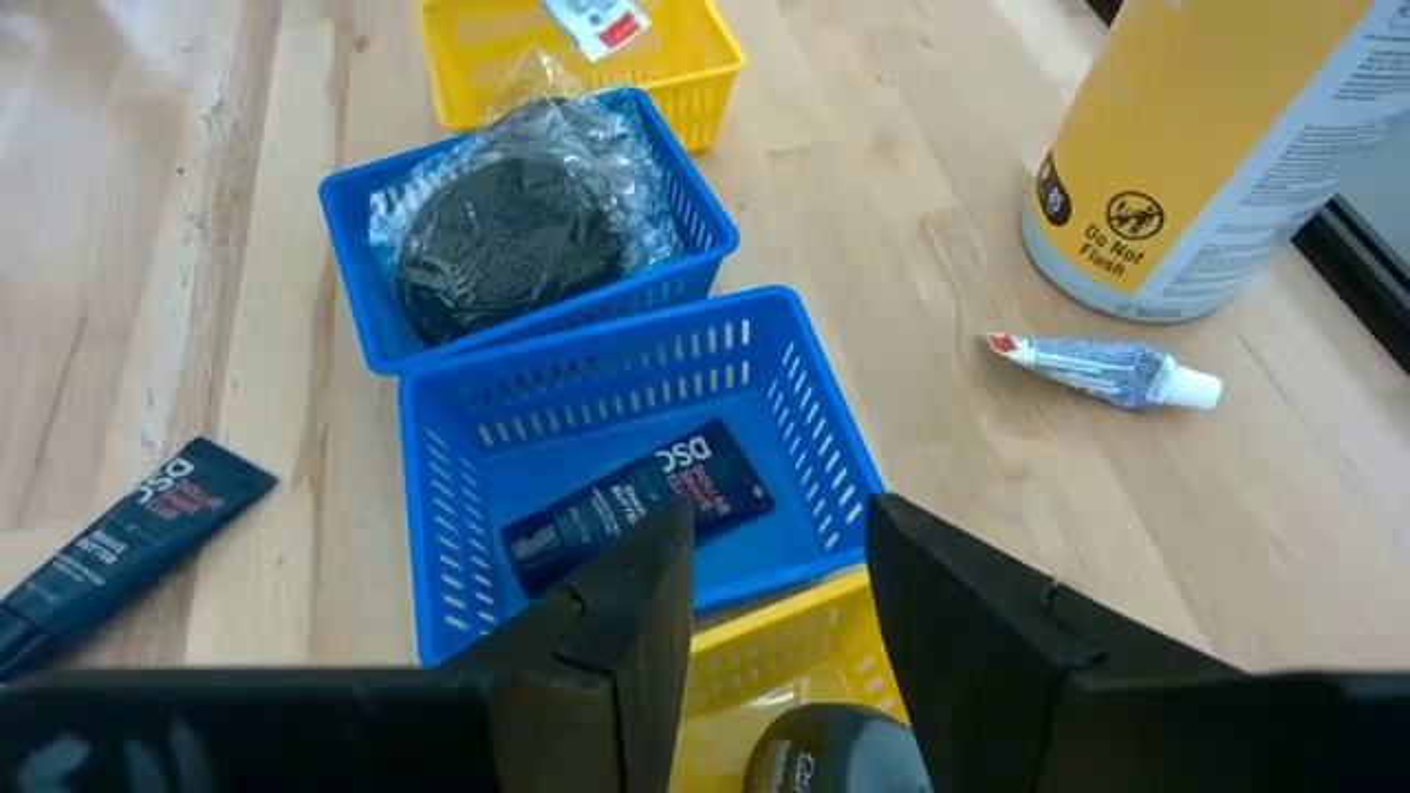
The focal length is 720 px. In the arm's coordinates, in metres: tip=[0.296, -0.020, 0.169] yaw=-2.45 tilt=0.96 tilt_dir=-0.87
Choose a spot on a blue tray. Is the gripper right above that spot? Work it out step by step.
Blue tray: at (532, 415)
Spot straight below the gripper: (746, 725)
Error right in the picture ≈ -0.084 m
Error up in the picture ≈ 0.111 m
Picture right, in the arm's axes = (cos(yaw), sin(yaw)) = (cos(-2.45), sin(-2.45)) = (-0.770, -0.638)
Picture up, in the arm's axes = (-sin(yaw), cos(yaw)) = (0.638, -0.770)
Move = error right * picture right + error up * picture up = -0.084 * (-0.770, -0.638) + 0.111 * (0.638, -0.770) = (0.135, -0.032) m
Goal = tip + move = (0.296, -0.020) + (0.135, -0.032) = (0.431, -0.052) m
Distance to move = sqrt(0.135^2 + (-0.032)^2) = 0.139 m
Lined up (within 0.02 m)? 0.139 >= 0.02, so no
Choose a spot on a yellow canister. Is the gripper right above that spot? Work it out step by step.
Yellow canister: at (1241, 100)
Spot straight below the gripper: (746, 725)
Error right in the picture ≈ 0.174 m
Error up in the picture ≈ 0.179 m
Picture right, in the arm's axes = (cos(yaw), sin(yaw)) = (cos(-2.45), sin(-2.45)) = (-0.770, -0.638)
Picture up, in the arm's axes = (-sin(yaw), cos(yaw)) = (0.638, -0.770)
Move = error right * picture right + error up * picture up = 0.174 * (-0.770, -0.638) + 0.179 * (0.638, -0.770) = (-0.020, -0.249) m
Goal = tip + move = (0.296, -0.020) + (-0.020, -0.249) = (0.276, -0.269) m
Distance to move = sqrt((-0.020)^2 + (-0.249)^2) = 0.250 m
Lined up (within 0.02 m)? 0.250 >= 0.02, so no
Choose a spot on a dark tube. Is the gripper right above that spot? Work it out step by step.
Dark tube: at (148, 531)
Spot straight below the gripper: (746, 725)
Error right in the picture ≈ -0.228 m
Error up in the picture ≈ 0.064 m
Picture right, in the arm's axes = (cos(yaw), sin(yaw)) = (cos(-2.45), sin(-2.45)) = (-0.770, -0.638)
Picture up, in the arm's axes = (-sin(yaw), cos(yaw)) = (0.638, -0.770)
Move = error right * picture right + error up * picture up = -0.228 * (-0.770, -0.638) + 0.064 * (0.638, -0.770) = (0.216, 0.096) m
Goal = tip + move = (0.296, -0.020) + (0.216, 0.096) = (0.512, 0.076) m
Distance to move = sqrt(0.216^2 + 0.096^2) = 0.236 m
Lined up (within 0.02 m)? 0.236 >= 0.02, so no
